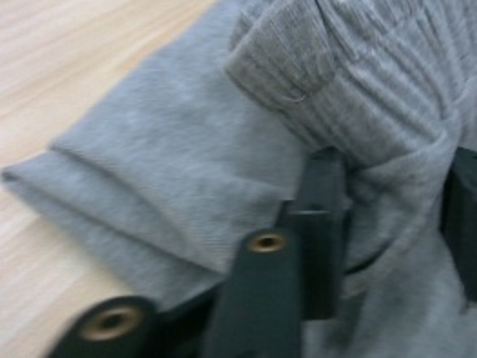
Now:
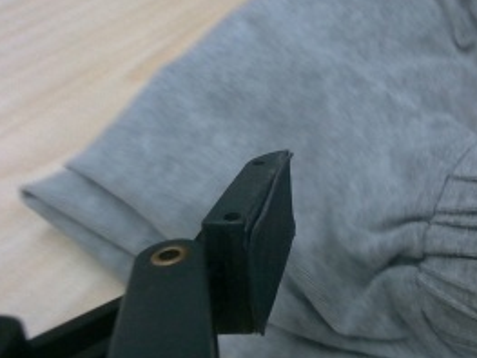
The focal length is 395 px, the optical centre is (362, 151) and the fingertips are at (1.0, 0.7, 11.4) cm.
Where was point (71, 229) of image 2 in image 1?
[56, 214]
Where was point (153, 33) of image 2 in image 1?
[144, 25]
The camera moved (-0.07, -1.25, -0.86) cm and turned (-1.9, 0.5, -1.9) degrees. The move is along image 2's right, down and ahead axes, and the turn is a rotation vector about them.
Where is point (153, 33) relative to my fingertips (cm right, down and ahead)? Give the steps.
In image 1: (144, 25)
Lens distortion: small
Corrected for the turn = (144, 25) rotated by (1.9, -0.5, 1.9) degrees = (142, 2)
Shift in y = 2 − 33 = -31 px
Pixels from centre = 2 − 151 = -149 px
Depth = (focal length × move down − pixels from centre × move ahead) / shift = (395 × (-1.25) − (-149) × (-0.86)) / (-31) = (-493.75 − 128.14) / (-31) = -621.89 / (-31) = 20.1 cm
Right of the camera ≈ -10.8 cm
Down from the camera ≈ -6.0 cm
From the fingertips = (right, down, depth) − fingertips = (-10.8, -6.0, 20.1) − (1.0, 0.7, 11.4) = (-11.8, -6.7, 8.7) cm
Between the fingers? no
